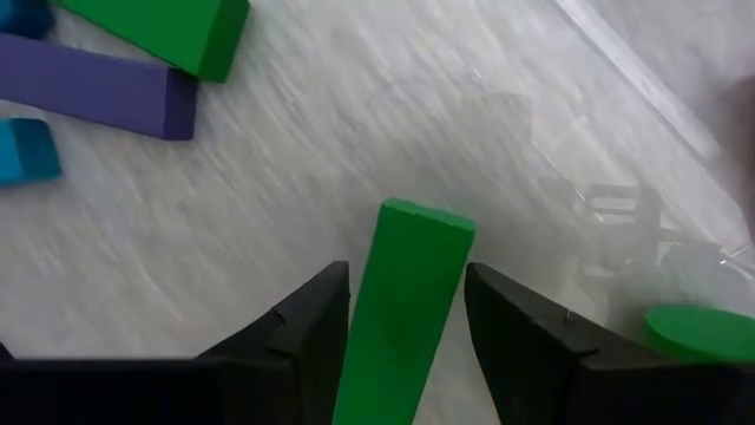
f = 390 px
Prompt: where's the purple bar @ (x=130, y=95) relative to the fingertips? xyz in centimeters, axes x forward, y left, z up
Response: (2.5, 9.7, 6.0)

